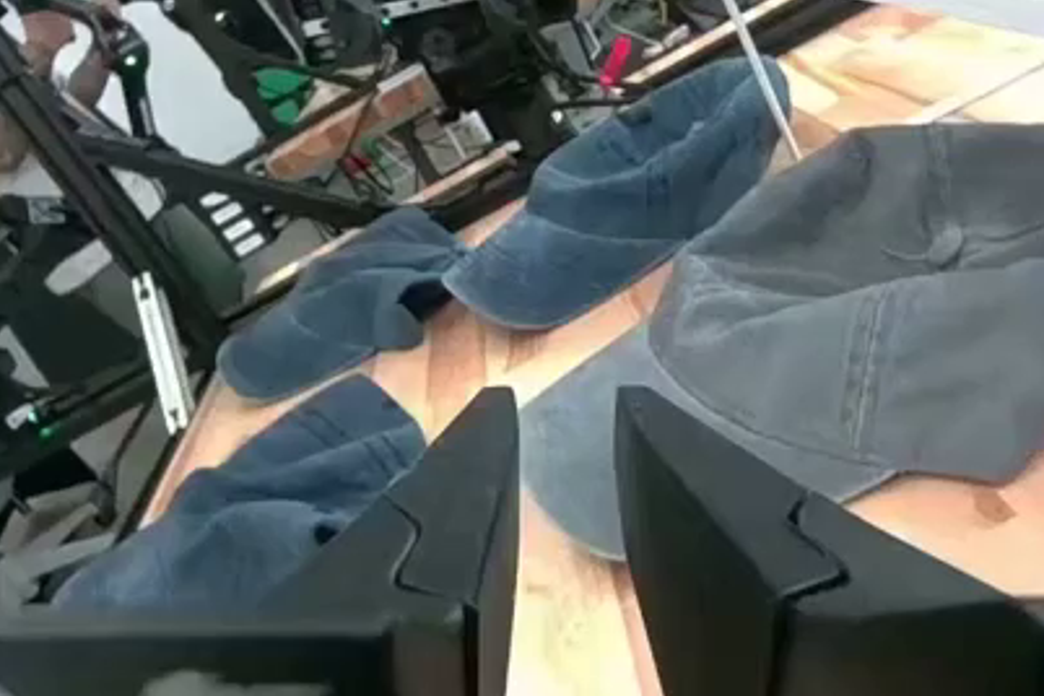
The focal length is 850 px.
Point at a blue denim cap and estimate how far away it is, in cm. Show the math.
Pixel: (653, 172)
Opposite edges: (464, 302), (765, 102)
Apparent size = sqrt((765 - 464)^2 + (302 - 102)^2) = 361 px
True size ≈ 22.1 cm
Depth = focal length * true size / apparent size = 850 * 22.1 / 361 = 52.0 cm
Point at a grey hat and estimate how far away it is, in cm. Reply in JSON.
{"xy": [902, 307], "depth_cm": 28.5}
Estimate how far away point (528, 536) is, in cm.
37.1
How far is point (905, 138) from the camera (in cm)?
37.6
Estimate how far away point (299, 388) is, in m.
0.650
